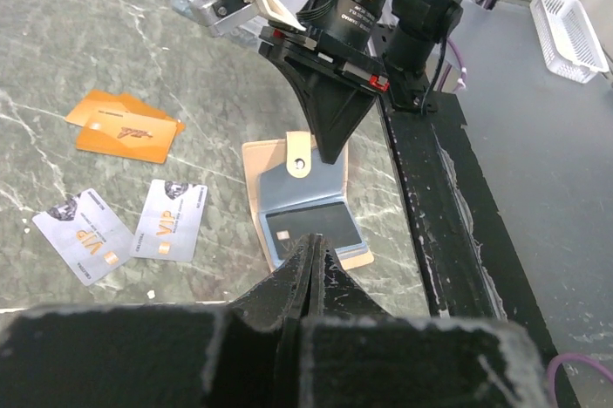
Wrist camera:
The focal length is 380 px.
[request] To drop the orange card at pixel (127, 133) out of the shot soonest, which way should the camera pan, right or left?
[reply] Right.
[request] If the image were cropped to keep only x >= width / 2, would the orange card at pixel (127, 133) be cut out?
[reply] Yes.
